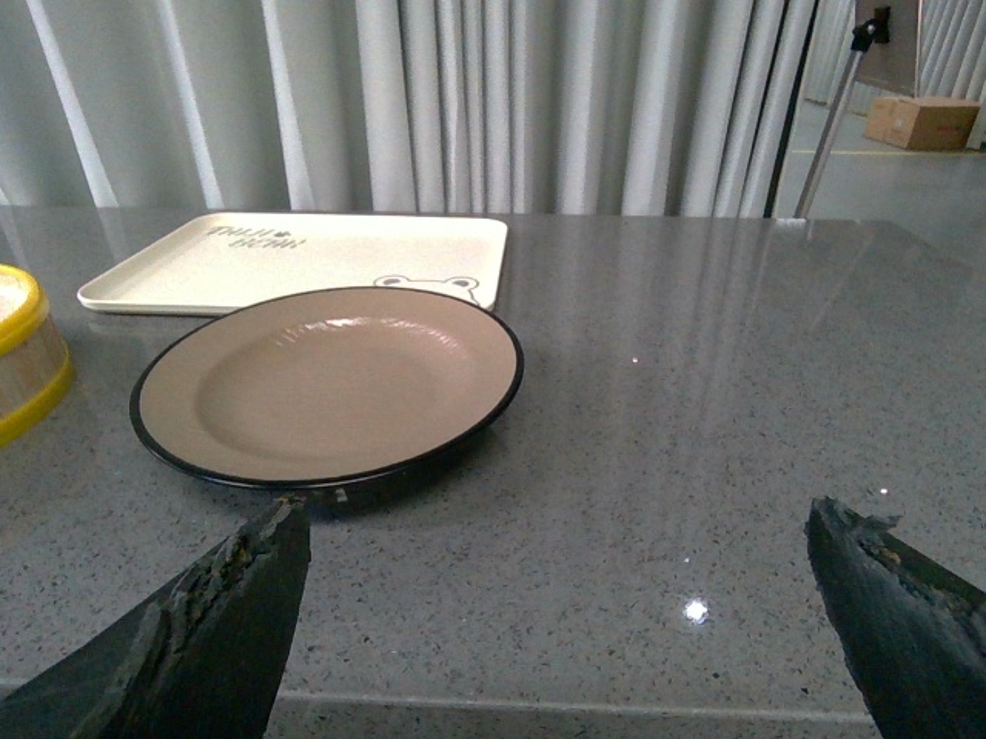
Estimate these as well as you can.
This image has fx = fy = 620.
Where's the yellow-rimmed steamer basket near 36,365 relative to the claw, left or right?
The answer is left.

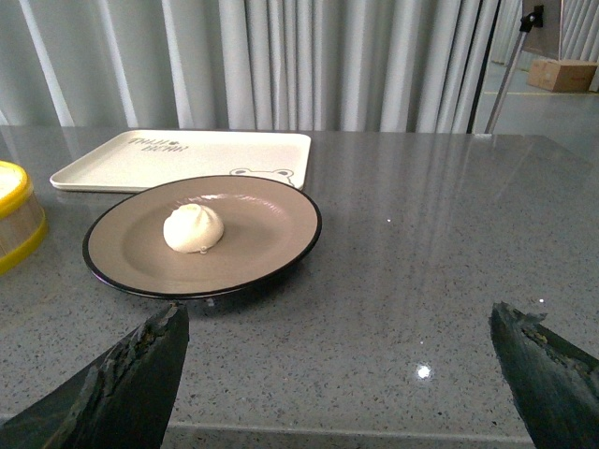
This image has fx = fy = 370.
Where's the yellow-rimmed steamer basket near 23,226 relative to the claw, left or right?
The answer is left.

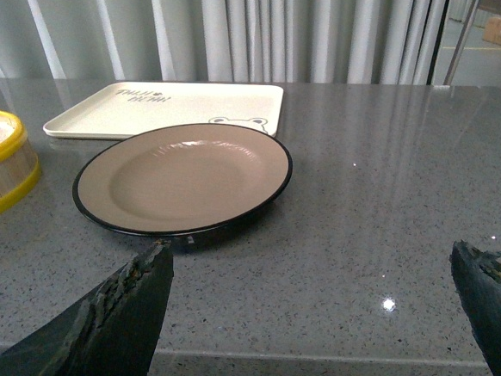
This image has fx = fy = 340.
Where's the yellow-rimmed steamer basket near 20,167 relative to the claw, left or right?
The answer is left.

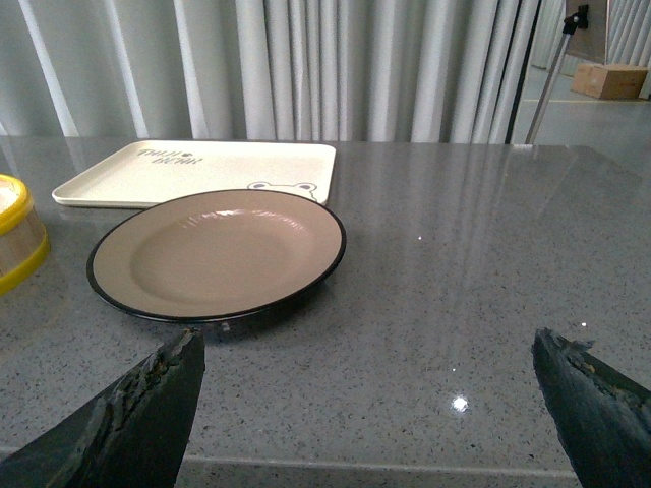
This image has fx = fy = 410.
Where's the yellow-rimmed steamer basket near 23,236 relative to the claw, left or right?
The answer is left.

